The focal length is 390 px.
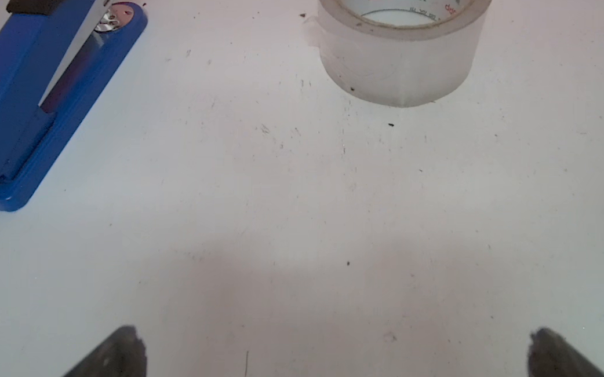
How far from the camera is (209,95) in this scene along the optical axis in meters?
0.234

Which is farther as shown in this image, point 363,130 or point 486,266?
point 363,130

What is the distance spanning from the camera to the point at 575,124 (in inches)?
7.75

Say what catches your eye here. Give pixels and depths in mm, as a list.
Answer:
- blue stapler (35, 70): 203 mm

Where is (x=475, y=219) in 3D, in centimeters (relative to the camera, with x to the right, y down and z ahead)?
(8.1, 1.3, 17.9)

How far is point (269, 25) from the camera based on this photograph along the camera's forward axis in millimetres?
262

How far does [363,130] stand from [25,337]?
172 mm

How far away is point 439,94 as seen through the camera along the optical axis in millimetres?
210

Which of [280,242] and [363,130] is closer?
[280,242]

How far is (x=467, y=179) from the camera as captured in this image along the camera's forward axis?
0.189 meters

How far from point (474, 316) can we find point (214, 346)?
10.4 cm

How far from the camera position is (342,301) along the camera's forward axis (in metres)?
0.168

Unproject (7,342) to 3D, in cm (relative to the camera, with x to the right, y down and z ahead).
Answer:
(-11.8, 5.7, 17.6)

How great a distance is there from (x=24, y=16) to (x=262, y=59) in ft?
0.416

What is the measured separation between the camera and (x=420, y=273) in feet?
0.557

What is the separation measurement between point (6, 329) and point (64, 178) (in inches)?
2.71

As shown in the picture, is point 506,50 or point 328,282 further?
point 506,50

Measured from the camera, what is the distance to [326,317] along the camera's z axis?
0.166 meters
